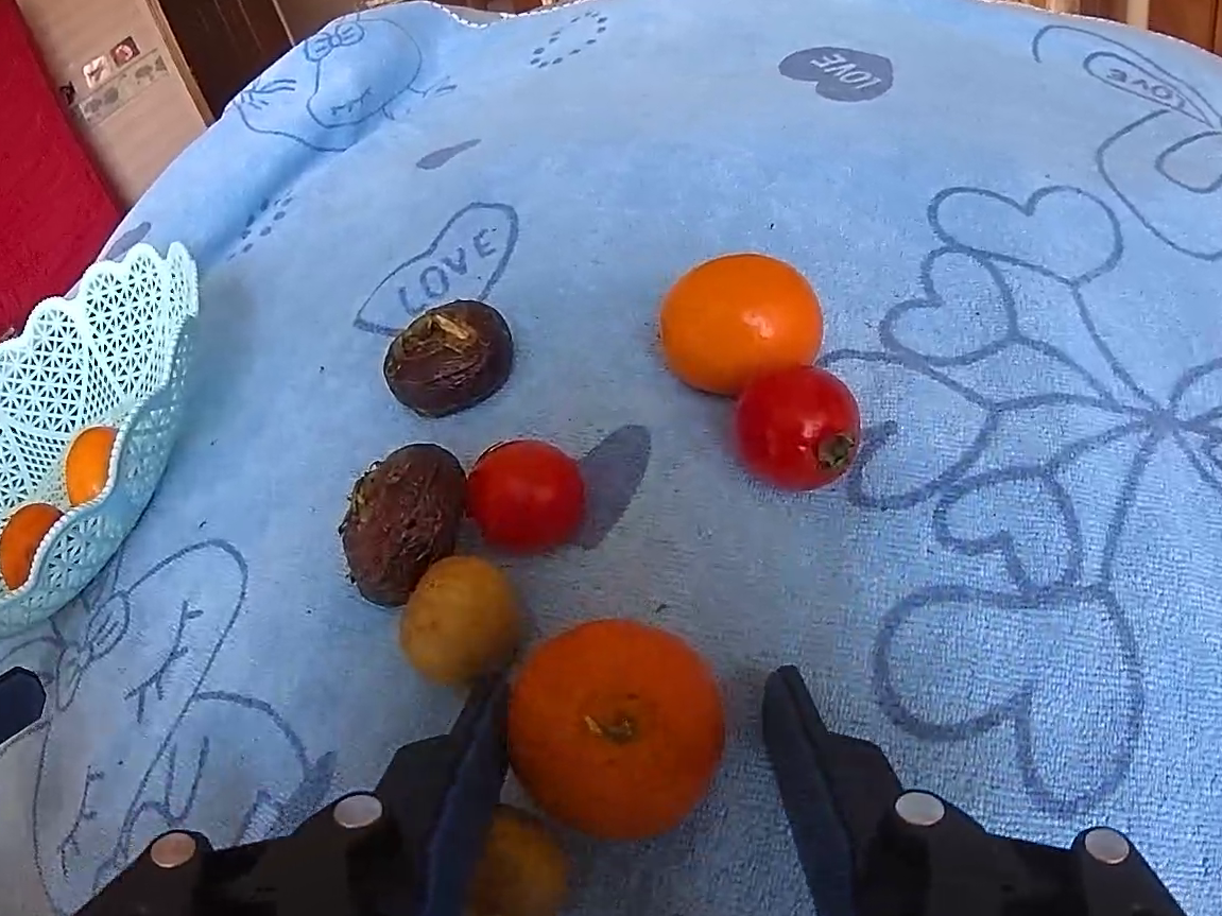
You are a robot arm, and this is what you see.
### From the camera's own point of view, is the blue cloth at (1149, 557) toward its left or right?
right

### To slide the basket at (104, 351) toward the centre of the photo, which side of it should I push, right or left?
left

